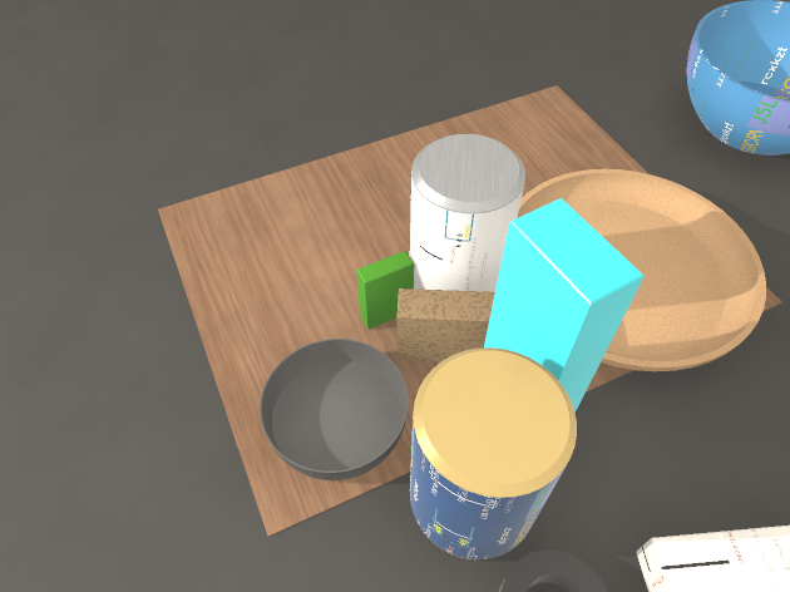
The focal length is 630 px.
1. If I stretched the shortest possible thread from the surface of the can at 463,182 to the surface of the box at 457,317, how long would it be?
4 millimetres
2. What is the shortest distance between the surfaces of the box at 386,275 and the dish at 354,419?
24 millimetres
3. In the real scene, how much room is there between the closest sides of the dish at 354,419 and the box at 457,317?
12 millimetres
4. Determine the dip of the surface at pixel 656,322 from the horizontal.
0 deg
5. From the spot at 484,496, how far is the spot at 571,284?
98 millimetres
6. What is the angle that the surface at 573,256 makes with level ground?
0 deg
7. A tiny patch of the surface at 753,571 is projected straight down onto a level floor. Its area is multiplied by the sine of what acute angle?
90 deg
